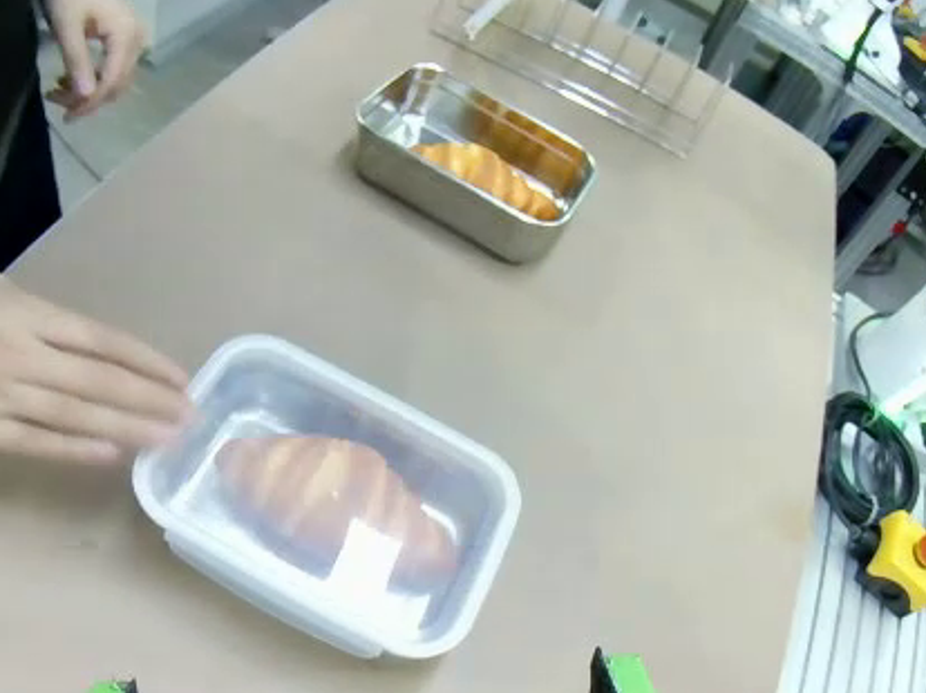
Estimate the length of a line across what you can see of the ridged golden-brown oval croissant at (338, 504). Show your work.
Real size ≈ 13.0 cm
Edge pixels: (221, 477), (444, 529)
Size in the image = √((444 − 221)² + (529 − 477)²) = 229 px
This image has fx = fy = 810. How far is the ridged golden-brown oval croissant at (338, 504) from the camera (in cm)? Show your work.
Depth = focal length × real size ÷ size in the image = 810 × 13.0 ÷ 229 = 46.0 cm
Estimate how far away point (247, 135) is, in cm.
63.5
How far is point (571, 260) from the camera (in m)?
0.64
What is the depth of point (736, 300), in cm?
66.9
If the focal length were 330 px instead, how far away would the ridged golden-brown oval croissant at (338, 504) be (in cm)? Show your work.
Depth = focal length × real size ÷ size in the image = 330 × 13.0 ÷ 229 = 18.7 cm
